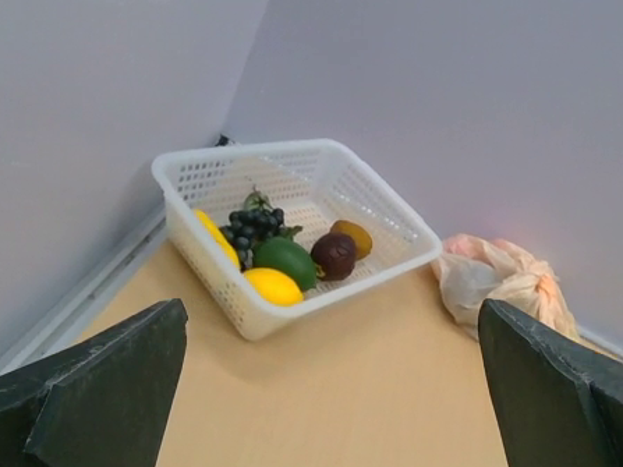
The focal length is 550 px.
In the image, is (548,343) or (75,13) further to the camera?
(75,13)

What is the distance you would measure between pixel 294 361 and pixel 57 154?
0.340 metres

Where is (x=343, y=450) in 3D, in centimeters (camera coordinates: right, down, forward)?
(3.5, 23.7, 58.4)

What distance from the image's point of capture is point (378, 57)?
0.827m

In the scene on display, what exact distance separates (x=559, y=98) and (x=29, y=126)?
68.6cm

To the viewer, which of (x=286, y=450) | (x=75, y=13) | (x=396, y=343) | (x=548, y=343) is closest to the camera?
(x=548, y=343)

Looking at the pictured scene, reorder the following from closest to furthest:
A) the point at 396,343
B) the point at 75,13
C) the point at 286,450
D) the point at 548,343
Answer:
the point at 548,343 → the point at 75,13 → the point at 286,450 → the point at 396,343

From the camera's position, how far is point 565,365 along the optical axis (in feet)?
0.295

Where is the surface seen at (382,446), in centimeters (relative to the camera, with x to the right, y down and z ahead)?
(8.1, 24.2, 60.7)

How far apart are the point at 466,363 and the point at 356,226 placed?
10.08 inches

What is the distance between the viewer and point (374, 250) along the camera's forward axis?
0.841 metres

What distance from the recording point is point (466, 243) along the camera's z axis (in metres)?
0.863

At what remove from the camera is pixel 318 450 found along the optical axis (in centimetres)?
57.3

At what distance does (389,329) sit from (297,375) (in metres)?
0.178

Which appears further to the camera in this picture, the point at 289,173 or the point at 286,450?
the point at 289,173

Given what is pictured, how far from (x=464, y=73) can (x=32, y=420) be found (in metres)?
0.812

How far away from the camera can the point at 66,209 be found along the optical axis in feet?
1.763

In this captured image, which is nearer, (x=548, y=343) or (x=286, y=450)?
(x=548, y=343)

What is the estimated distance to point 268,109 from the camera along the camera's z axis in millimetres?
926

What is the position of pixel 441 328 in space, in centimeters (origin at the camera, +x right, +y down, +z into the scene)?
(19.5, 14.3, 80.4)

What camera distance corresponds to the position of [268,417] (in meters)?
0.579

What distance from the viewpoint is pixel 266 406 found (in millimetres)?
588

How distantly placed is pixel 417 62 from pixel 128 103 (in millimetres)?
444
